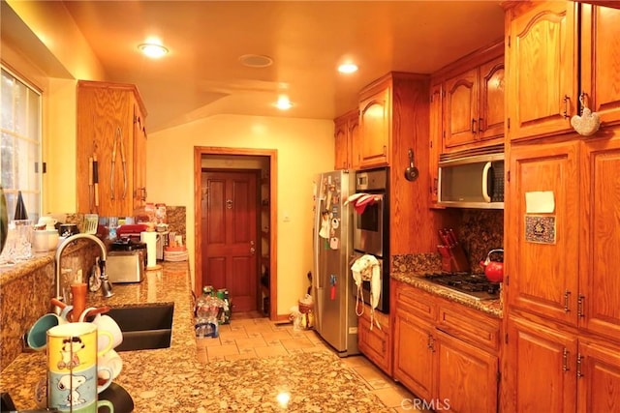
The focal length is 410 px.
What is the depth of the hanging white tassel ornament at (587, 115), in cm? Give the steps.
Edge pixels: (584, 92), (584, 136)
Actual size ~ 17.0 cm
Apparent size = 136 - 92 = 44 px
Distance = focal length * actual size / apparent size = 410 * 17.0 / 44 = 158.4 cm
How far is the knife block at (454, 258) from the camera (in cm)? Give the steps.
Edge pixels: (441, 259), (468, 259)
Actual size ~ 20.5 cm
Apparent size = 468 - 441 = 27 px
Distance = focal length * actual size / apparent size = 410 * 20.5 / 27 = 311.3 cm
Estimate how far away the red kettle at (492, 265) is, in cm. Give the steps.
Edge pixels: (492, 249), (492, 282)
Actual size ~ 19.2 cm
Apparent size = 282 - 249 = 33 px
Distance = focal length * actual size / apparent size = 410 * 19.2 / 33 = 238.5 cm
